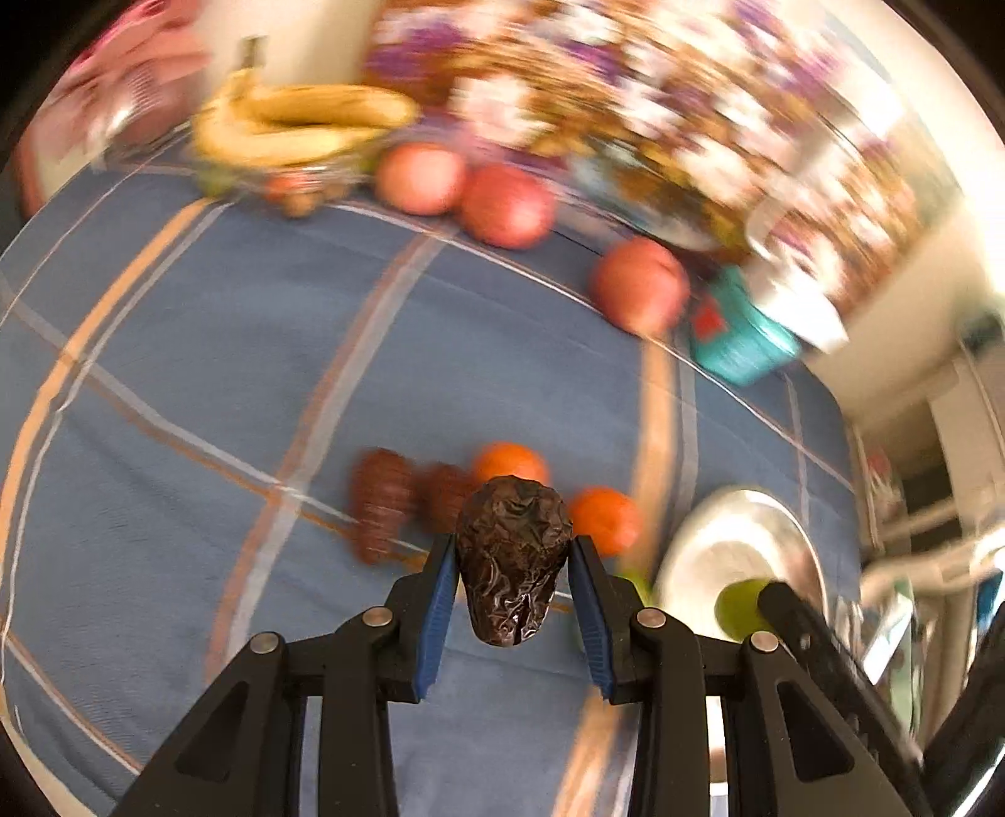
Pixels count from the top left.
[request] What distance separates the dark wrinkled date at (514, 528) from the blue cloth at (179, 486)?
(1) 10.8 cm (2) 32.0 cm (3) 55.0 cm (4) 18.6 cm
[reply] (4) 18.6 cm
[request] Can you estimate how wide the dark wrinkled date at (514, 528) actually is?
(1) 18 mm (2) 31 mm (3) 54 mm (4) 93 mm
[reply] (2) 31 mm
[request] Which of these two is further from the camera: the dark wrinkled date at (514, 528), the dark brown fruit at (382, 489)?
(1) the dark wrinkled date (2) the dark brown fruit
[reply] (2) the dark brown fruit
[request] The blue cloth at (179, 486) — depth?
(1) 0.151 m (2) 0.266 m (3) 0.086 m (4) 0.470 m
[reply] (1) 0.151 m
